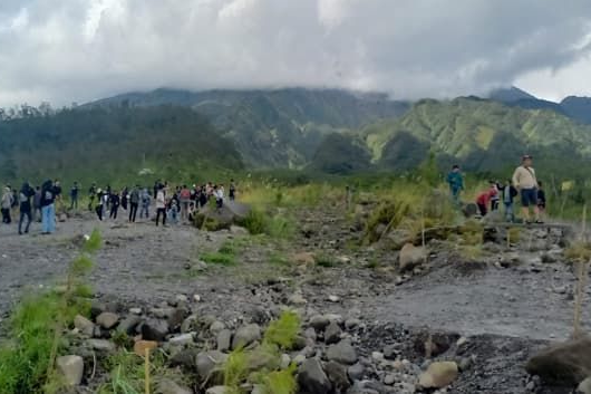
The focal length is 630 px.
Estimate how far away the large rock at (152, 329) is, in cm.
757.0
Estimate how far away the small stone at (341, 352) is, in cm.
730.1
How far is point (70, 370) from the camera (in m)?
6.309
